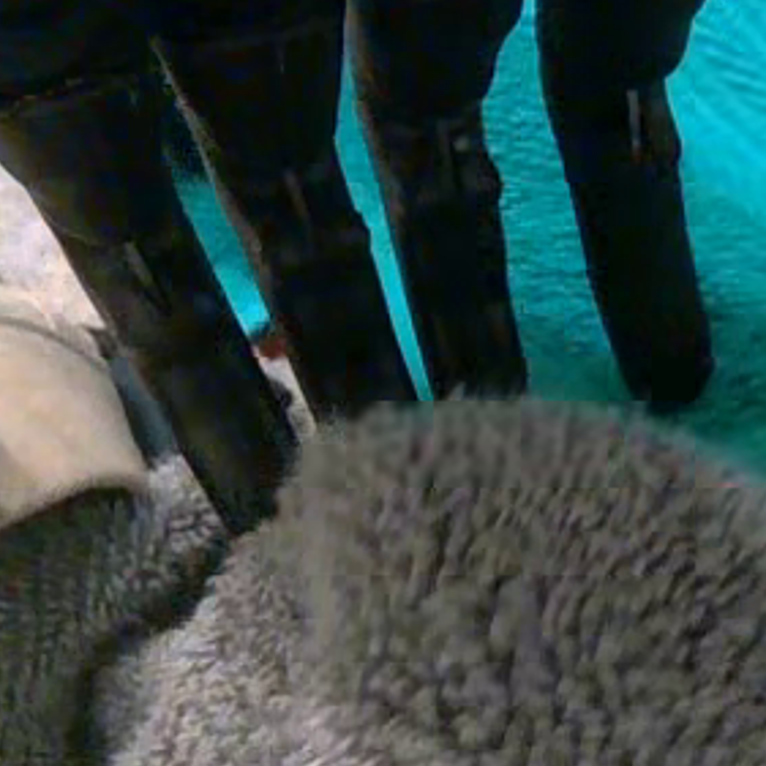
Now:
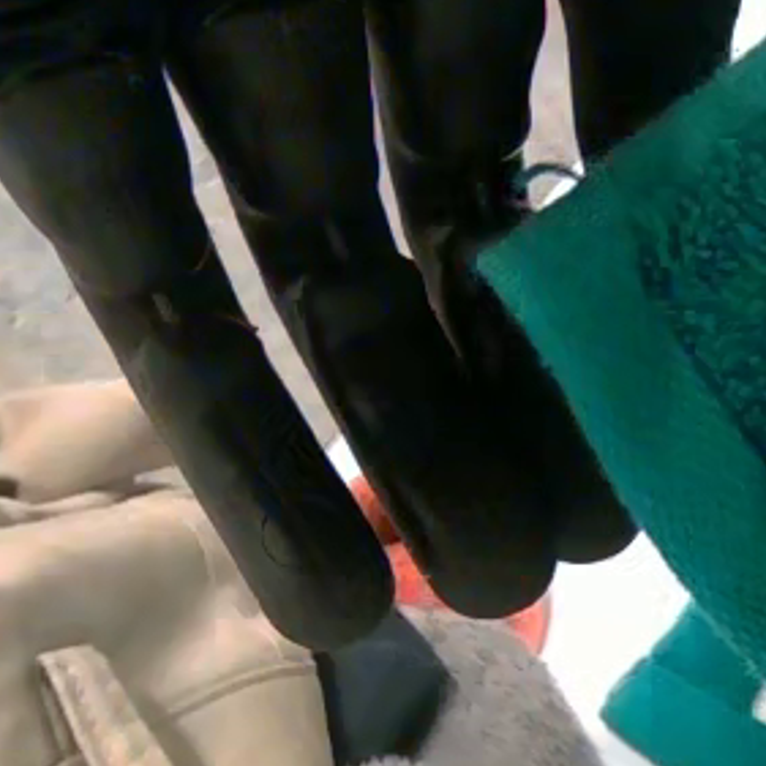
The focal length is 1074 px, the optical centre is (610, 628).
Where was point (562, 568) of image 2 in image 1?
hidden
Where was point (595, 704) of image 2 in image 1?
hidden
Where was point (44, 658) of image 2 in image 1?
out of view
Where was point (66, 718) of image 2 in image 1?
out of view
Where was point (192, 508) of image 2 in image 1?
out of view
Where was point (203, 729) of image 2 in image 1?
out of view
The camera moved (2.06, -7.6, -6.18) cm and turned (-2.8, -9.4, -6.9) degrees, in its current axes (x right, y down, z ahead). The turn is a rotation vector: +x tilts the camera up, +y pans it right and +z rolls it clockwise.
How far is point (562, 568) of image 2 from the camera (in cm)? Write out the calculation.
Match in image 1: hidden, so can't triangulate
Depth by eye ≈ 33.1 cm
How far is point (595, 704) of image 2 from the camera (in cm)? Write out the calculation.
Match in image 1: hidden, so can't triangulate
Depth by eye ≈ 28.0 cm
